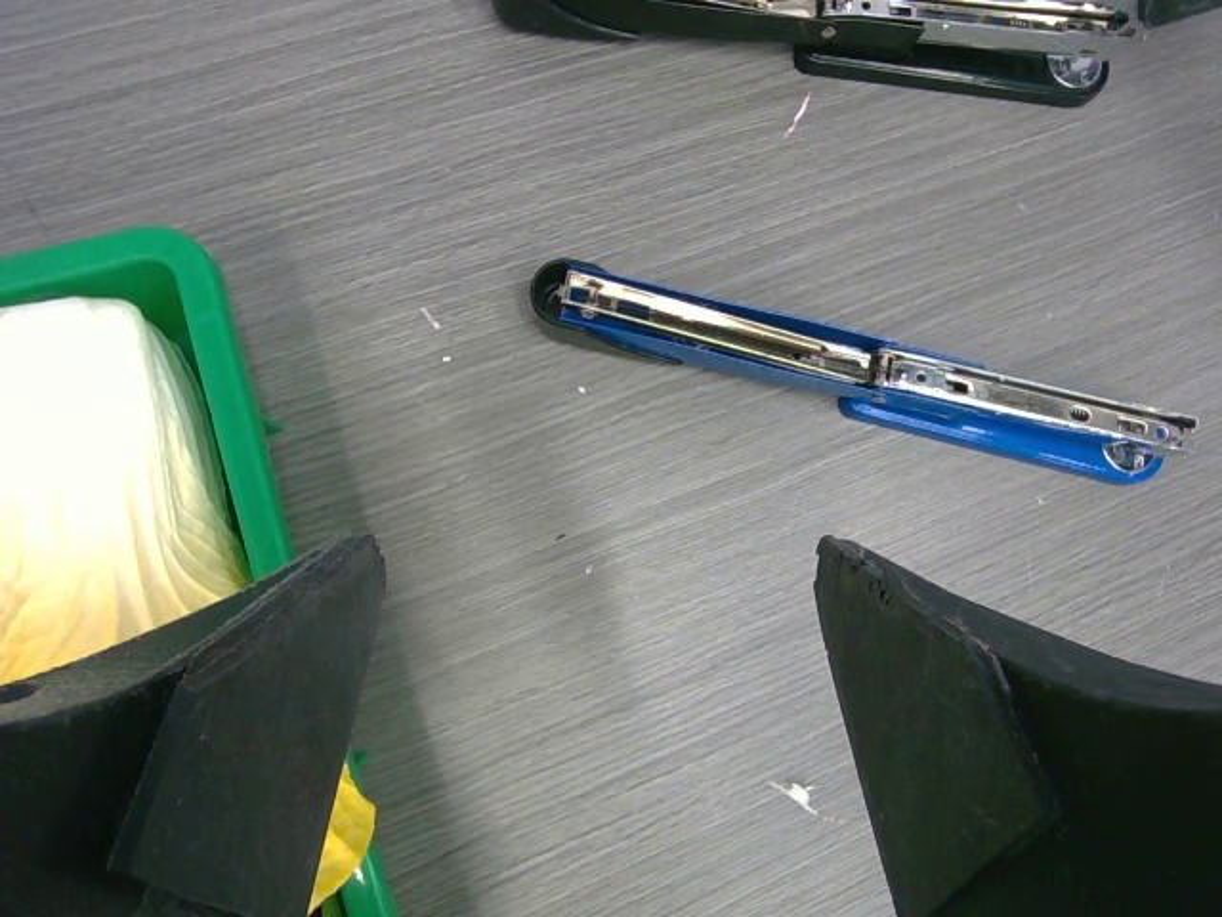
<question>What's the actual width across the blue stapler? I need it in centimeters.</question>
<answer>Looks like 3.6 cm.</answer>
<question>How big is the blue stapler along its longest side? I need it in centimeters.</question>
<answer>close to 27.8 cm</answer>
